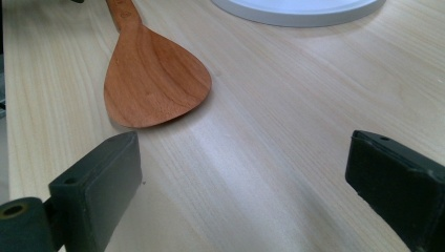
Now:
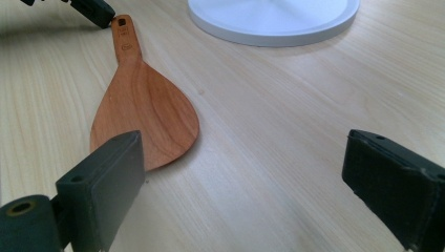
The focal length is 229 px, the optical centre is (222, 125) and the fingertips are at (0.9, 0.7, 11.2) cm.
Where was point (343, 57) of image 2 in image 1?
[375, 39]
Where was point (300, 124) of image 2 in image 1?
[326, 111]
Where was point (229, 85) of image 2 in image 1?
[248, 67]
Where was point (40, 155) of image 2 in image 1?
[48, 135]
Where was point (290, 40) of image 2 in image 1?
[315, 19]
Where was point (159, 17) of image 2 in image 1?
out of view
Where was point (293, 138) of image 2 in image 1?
[318, 125]
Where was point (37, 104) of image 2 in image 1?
[45, 82]
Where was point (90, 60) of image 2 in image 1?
[100, 37]
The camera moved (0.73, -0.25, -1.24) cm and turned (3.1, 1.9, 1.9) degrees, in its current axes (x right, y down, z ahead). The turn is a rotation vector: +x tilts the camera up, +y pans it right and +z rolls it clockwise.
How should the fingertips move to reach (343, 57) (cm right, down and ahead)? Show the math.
In image 1: (375, 39)
Lens distortion: small
With the camera's turn undone = (375, 39) rotated by (-3.1, -1.9, -1.9) degrees = (359, 50)
Shift in x = 359 - 343 = 16 px
Pixels from centre = 359 - 222 = 137 px
Depth = (focal length * move right - pixels from centre * move ahead) / shift = (229 * 0.73 - 137 * (-1.24)) / 16 = (167.17 - (-169.88)) / 16 = 337.05 / 16 = 21.1 cm
Right of the camera: about 11.3 cm
Down from the camera: about -6.4 cm
Offset = (right, down, depth) - fingertips = (11.3, -6.4, 21.1) - (0.9, 0.7, 11.2) = (10.4, -7.1, 9.9) cm
Between the fingers? no
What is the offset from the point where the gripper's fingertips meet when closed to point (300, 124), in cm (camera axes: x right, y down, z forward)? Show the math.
In image 1: (326, 111)
Lens distortion: small
With the camera's turn undone = (326, 111) rotated by (-3.1, -1.9, -1.9) degrees = (316, 120)
Shift in x = 316 - 300 = 16 px
Pixels from centre = 316 - 222 = 94 px
Depth = (focal length * move right - pixels from centre * move ahead) / shift = (229 * 0.73 - 94 * (-1.24)) / 16 = (167.17 - (-116.56)) / 16 = 283.73 / 16 = 17.7 cm
Right of the camera = (x - centre x) * depth / focal length = (300 - 222) * 17.7 / 229 = 6.0 cm
Down from the camera = (y - centre y) * depth / focal length = (124 - 125) * 17.7 / 229 = -0.1 cm
Offset = (right, down, depth) - fingertips = (6.0, -0.1, 17.7) - (0.9, 0.7, 11.2) = (5.1, -0.8, 6.5) cm
Between the fingers? no
